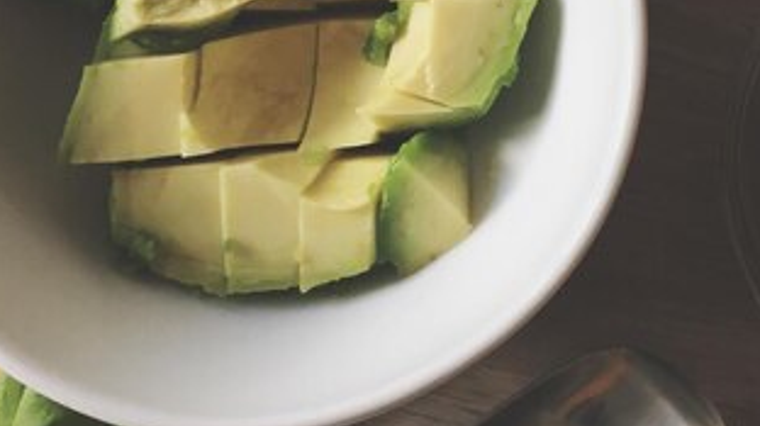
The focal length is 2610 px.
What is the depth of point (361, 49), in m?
0.447
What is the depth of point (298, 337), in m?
0.438
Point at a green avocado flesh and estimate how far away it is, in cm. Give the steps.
Pixel: (293, 215)
Edge pixels: (113, 230), (468, 200)
Size in the image = √((468 - 113)² + (230 - 200)²) = 356 px
True size ≈ 6.0 cm
Distance from the camera = focal length × true size / size in the image = 2610 × 6.0 / 356 = 44.0 cm
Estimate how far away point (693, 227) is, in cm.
47.8
